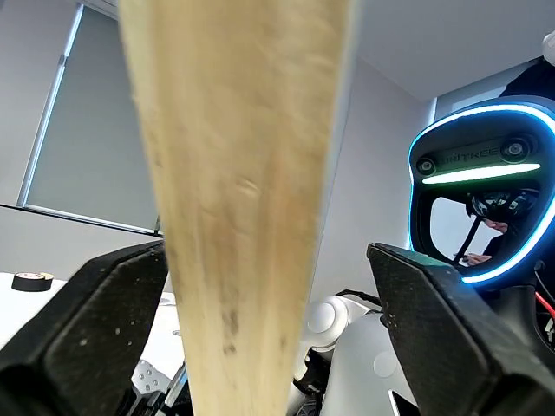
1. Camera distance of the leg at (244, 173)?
6.1 centimeters
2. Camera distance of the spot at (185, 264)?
7.4 centimeters
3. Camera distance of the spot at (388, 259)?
8.7 centimeters
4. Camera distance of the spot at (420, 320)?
6.8 centimeters
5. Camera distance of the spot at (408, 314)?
7.3 centimeters
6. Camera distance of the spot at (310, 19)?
4.5 centimeters
